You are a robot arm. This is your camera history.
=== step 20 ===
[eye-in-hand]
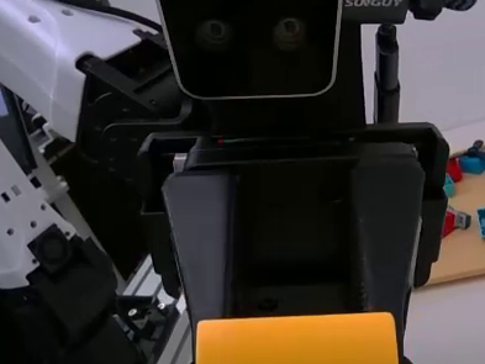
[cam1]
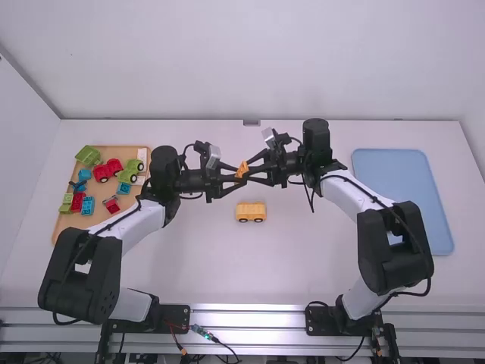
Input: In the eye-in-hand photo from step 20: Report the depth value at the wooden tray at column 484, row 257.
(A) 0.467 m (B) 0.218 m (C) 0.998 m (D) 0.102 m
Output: (A) 0.467 m
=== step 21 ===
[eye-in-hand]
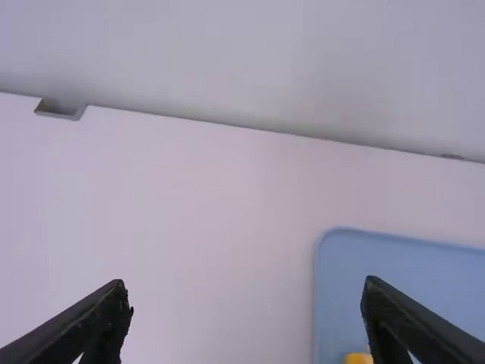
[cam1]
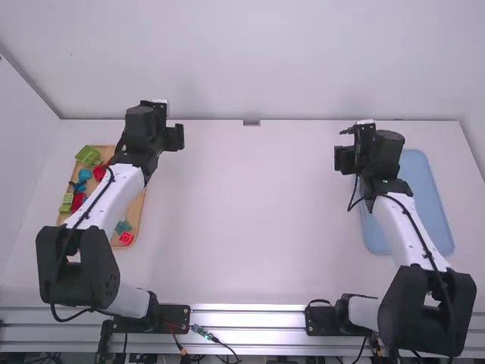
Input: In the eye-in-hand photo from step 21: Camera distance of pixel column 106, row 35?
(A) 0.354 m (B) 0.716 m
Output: (A) 0.354 m
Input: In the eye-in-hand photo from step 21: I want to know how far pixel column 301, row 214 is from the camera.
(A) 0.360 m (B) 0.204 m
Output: (A) 0.360 m
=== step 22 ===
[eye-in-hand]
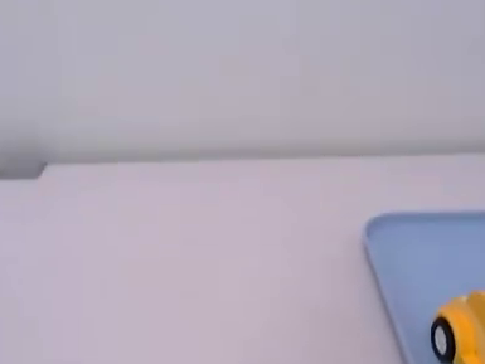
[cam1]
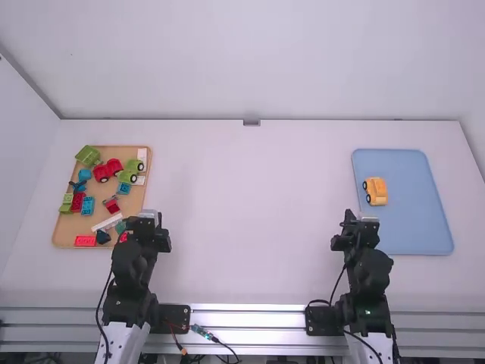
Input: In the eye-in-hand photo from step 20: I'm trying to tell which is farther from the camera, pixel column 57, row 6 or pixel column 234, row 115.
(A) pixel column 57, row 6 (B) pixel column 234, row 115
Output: (A) pixel column 57, row 6
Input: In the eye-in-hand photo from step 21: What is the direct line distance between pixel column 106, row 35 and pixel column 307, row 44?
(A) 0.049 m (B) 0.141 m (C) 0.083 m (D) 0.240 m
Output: (D) 0.240 m
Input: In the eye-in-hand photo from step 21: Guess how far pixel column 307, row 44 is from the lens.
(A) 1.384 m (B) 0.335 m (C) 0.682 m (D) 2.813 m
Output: (B) 0.335 m
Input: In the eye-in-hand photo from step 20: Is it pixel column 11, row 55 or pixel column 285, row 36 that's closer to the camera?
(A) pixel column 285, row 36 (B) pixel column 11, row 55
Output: (A) pixel column 285, row 36
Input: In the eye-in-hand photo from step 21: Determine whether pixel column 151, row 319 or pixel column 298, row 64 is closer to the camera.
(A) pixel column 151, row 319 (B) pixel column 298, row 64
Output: (A) pixel column 151, row 319
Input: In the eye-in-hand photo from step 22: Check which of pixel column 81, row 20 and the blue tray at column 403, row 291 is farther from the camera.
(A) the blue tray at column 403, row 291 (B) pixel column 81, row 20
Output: (B) pixel column 81, row 20
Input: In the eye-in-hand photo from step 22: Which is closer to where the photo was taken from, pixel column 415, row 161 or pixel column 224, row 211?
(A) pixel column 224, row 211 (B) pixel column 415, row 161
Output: (A) pixel column 224, row 211
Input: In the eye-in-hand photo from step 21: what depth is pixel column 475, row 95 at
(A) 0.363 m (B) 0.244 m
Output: (A) 0.363 m
